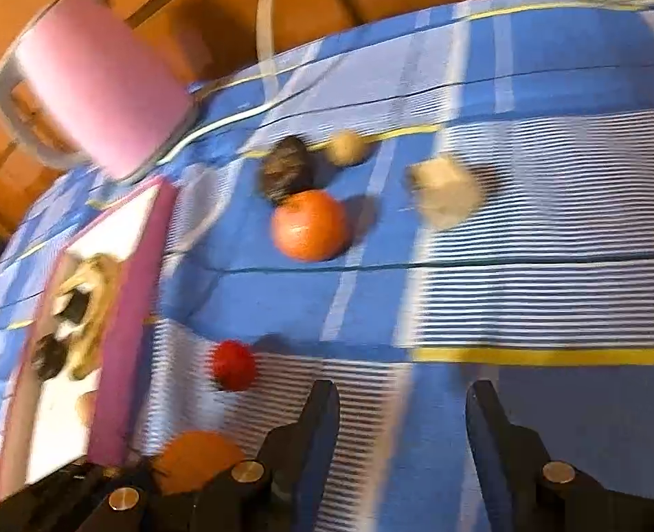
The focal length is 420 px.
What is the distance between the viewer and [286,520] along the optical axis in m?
0.066

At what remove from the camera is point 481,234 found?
0.192 m

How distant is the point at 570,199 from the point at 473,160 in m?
0.063

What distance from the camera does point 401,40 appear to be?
0.347 metres

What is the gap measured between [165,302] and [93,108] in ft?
0.930

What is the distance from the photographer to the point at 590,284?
5.88 inches

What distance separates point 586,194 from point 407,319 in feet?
0.350

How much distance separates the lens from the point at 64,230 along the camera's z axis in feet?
1.823

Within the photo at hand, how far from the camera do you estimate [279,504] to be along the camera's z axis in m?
0.070

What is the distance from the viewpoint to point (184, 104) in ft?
1.461

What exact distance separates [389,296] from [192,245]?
156 millimetres

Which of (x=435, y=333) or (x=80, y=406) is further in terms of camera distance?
(x=80, y=406)

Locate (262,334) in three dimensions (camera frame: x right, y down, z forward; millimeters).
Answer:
(-35, 36, 221)

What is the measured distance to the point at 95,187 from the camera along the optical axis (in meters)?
0.524

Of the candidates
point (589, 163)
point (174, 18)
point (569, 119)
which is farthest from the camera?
point (174, 18)

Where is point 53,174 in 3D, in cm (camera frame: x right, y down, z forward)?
(-71.3, -23.3, 90.2)

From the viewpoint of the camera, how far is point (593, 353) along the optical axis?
133mm

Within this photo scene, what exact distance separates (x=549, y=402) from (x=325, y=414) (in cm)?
8.7

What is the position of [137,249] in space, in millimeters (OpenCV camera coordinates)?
(-140, -12, 288)

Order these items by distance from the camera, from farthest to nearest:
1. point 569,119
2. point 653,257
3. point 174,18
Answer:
point 174,18, point 569,119, point 653,257

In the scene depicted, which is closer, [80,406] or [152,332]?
[80,406]

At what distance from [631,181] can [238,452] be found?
0.223 meters

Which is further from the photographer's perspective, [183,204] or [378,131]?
[183,204]
